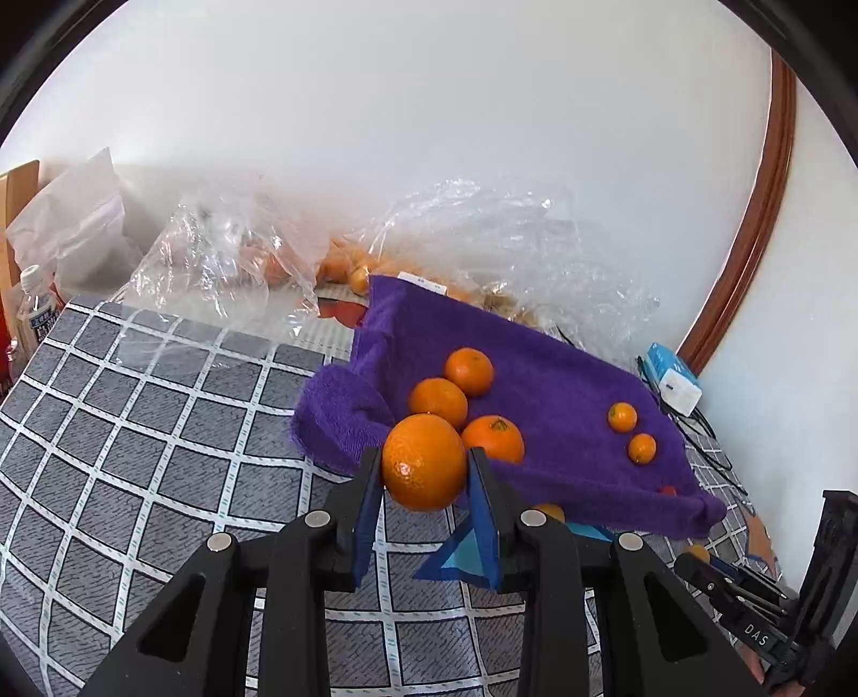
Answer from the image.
toward the purple towel at <558, 393>, the camera-relative depth direction for the round orange at <424, 468>: farther
To be horizontally centred in the photo, the checked grey cover at <147, 422> would need to move right.
Since the purple towel at <558, 393> won't move, the round orange at <424, 468> must go to the right in the image to meet it.
In the frame, the large orange at <436, 395> relative to the checked grey cover at <147, 422> is on the right.
toward the purple towel at <558, 393>, the camera-relative depth direction for the large orange at <436, 395>: farther
